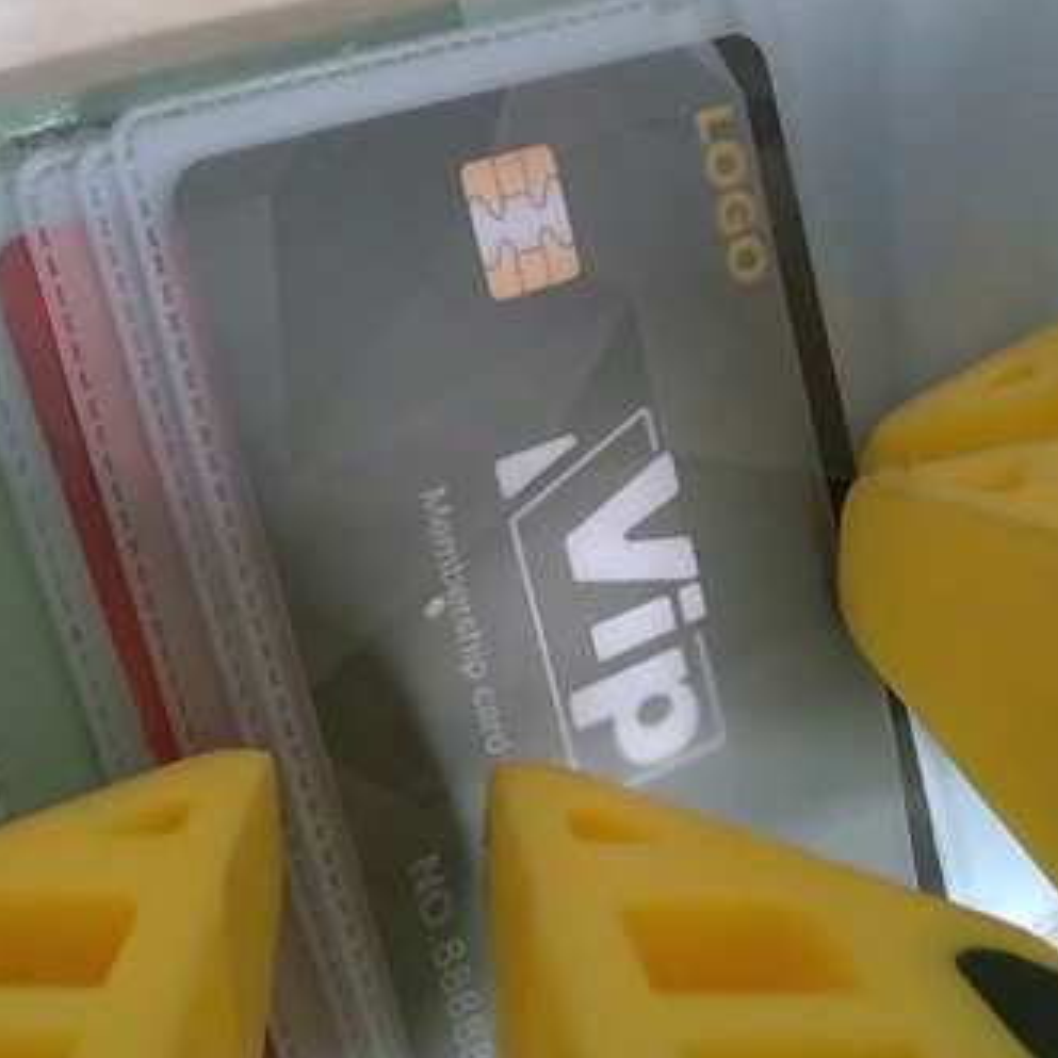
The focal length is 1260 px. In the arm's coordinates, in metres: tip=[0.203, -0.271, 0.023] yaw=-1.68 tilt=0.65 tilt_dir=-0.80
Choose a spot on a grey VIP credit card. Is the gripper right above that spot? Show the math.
Grey VIP credit card: pixel (497, 314)
Spot straight below the gripper: (364, 806)
Error right in the image: about 0.010 m
Error up in the image: about 0.038 m
Image right, in the arm's axes = (cos(yaw), sin(yaw)) = (cos(-1.68), sin(-1.68)) = (-0.109, -0.994)
Image up, in the arm's axes = (-sin(yaw), cos(yaw)) = (0.994, -0.109)
Move = error right * image right + error up * image up = 0.010 * (-0.109, -0.994) + 0.038 * (0.994, -0.109) = (0.037, -0.014) m
Target = tip + move = (0.203, -0.271) + (0.037, -0.014) = (0.240, -0.285) m
Distance to move = sqrt(0.037^2 + (-0.014)^2) = 0.040 m
Lined up (within 0.02 m)? 0.040 >= 0.02, so no
